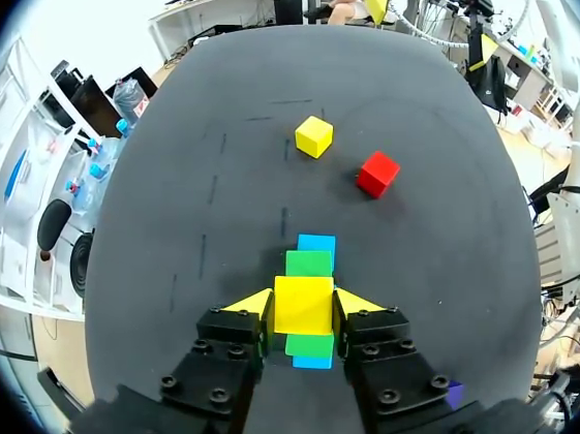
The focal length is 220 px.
Quick one: the red cube located at (378, 173) narrower than 0.075 metres? (Y/N) -> Y
vertically in the picture, does the red cube located at (378, 173) go down or up to reach the blue cube located at (307, 241)? -> Down
To place the blue cube located at (307, 241) at the yellow cube located at (314, 134), would a person move it down or up in the picture? -> Up
Right or left: which way would the red cube located at (378, 173) need to move to be horizontally centred in the frame? -> Left
